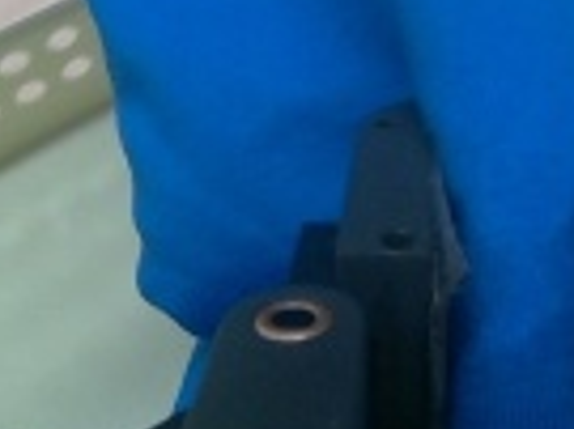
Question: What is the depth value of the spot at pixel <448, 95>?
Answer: 9.1 cm

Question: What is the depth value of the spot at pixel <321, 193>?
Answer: 12.9 cm

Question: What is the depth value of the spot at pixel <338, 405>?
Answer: 6.4 cm

